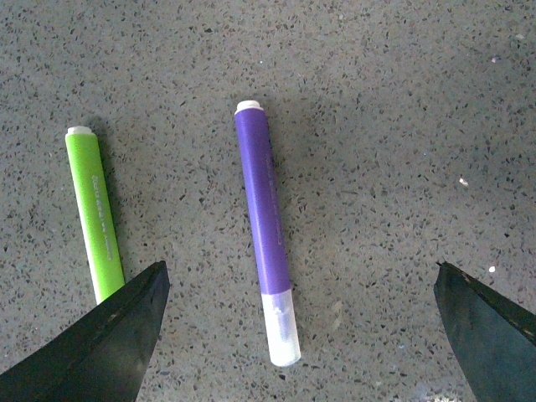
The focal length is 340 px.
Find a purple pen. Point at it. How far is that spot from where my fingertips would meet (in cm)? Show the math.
Where the fingertips would meet: pixel (297, 276), depth ~ 10.2 cm
Purple pen: pixel (249, 117), depth ~ 16.6 cm
Forward = object depth - fingertip depth = 16.6 - 10.2 = 6.4 cm
Right of the fingertips ~ -1.8 cm
Down from the fingertips ~ -6.5 cm
Straight-line distance = sqrt(forward**2 + right**2 + down**2) = sqrt(6.4**2 + (-1.8)**2 + (-6.5)**2) = 9.3 cm
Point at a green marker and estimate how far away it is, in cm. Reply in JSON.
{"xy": [82, 144], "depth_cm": 17.6}
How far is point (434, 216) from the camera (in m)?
0.165
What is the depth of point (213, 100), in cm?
18.2
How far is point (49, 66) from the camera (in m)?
0.195
